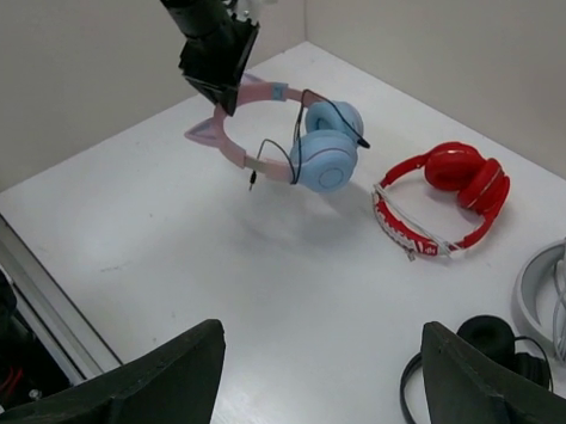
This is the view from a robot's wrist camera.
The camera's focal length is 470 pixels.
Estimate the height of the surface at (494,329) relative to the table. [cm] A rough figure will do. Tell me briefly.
Relative to the table, the height of the surface at (494,329) is 5 cm.

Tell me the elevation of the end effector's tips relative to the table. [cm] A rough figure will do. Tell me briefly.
The fingertips are 40 cm off the table.

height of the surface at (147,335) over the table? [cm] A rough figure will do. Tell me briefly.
Relative to the table, the height of the surface at (147,335) is 0 cm.

